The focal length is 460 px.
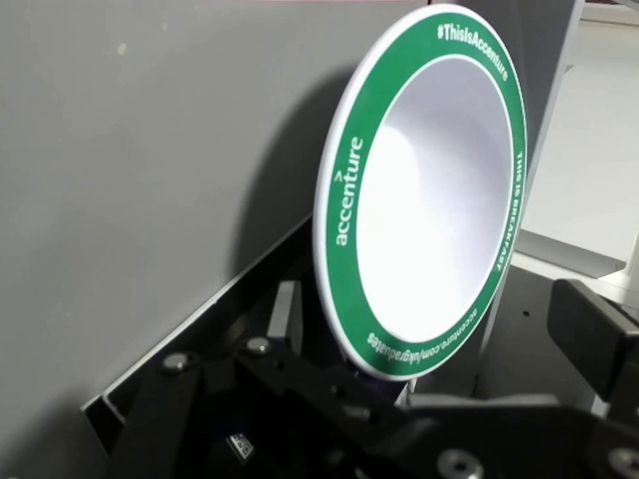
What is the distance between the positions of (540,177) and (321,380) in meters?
0.38

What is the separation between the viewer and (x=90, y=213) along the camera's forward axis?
126mm

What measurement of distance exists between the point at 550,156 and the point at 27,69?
461 millimetres

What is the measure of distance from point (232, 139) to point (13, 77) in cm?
6.8

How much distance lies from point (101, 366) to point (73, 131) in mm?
74

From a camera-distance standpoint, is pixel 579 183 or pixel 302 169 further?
pixel 579 183

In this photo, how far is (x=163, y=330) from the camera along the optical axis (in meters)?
0.16

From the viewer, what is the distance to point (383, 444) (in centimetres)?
7.7

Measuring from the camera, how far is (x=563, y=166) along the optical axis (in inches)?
16.99

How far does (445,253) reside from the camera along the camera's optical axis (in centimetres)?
25.1

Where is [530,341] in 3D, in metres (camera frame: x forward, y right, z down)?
(0.341, 0.160, 0.077)

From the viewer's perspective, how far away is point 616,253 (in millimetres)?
308

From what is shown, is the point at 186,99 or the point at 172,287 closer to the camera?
the point at 186,99

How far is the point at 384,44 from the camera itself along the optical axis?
154 millimetres

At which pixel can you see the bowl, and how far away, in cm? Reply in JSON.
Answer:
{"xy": [435, 200], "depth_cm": 25.4}

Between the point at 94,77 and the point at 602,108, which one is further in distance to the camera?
the point at 602,108

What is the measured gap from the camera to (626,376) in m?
0.09

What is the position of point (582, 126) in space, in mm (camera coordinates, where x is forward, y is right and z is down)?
(532, 313, -135)
